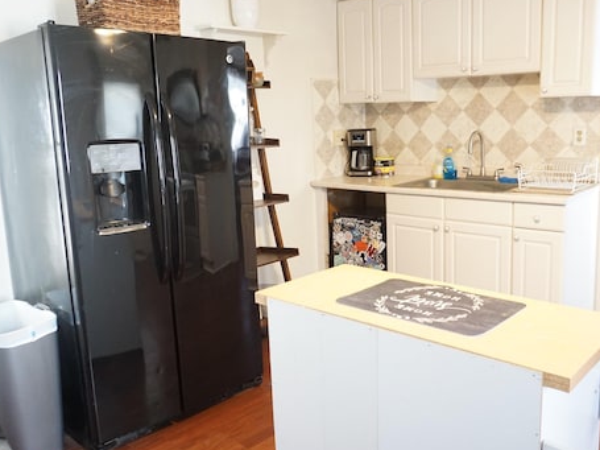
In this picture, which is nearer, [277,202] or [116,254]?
[116,254]

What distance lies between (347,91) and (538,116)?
1.34 m

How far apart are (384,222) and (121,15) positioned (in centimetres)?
209

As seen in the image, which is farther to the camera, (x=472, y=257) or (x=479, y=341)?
(x=472, y=257)

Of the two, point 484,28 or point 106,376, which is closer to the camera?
point 106,376

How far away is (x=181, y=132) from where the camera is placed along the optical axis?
8.15 ft

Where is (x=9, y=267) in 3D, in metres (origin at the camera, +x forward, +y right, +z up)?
(2.79, -1.34, -0.20)

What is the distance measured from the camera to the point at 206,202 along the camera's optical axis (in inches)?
102

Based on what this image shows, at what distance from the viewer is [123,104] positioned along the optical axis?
2.33 m

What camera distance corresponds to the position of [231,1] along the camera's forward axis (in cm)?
345

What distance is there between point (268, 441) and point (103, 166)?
52.4 inches

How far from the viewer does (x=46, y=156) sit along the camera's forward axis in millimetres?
2309

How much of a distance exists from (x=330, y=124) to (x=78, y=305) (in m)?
2.37

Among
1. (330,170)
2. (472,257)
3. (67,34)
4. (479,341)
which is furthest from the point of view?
(330,170)

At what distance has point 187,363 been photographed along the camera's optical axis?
8.65 ft

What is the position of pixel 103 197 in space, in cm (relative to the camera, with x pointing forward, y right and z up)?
(237, -78, 11)

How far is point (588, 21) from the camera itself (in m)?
2.97

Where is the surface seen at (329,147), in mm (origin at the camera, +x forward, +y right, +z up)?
(4170, 214, 567)

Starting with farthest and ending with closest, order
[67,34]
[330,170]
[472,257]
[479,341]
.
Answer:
[330,170]
[472,257]
[67,34]
[479,341]

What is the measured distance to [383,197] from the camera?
162 inches

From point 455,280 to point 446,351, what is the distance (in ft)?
7.54

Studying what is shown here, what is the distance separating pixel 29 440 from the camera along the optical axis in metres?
2.39

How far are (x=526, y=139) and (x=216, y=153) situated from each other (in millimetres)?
2114
